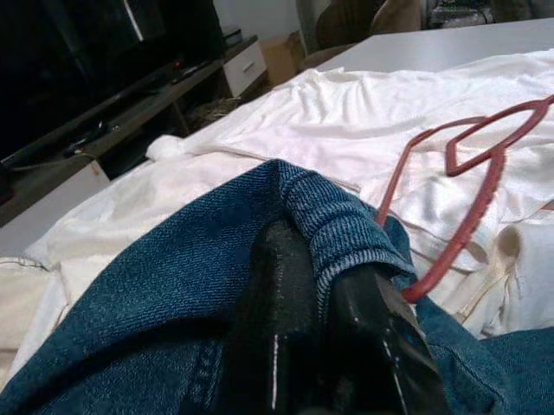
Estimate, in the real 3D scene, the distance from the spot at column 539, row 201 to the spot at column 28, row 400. 36.4 centimetres.
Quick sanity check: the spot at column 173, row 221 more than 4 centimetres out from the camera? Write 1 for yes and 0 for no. 1
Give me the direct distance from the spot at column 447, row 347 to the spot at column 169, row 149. 62.8 centimetres.
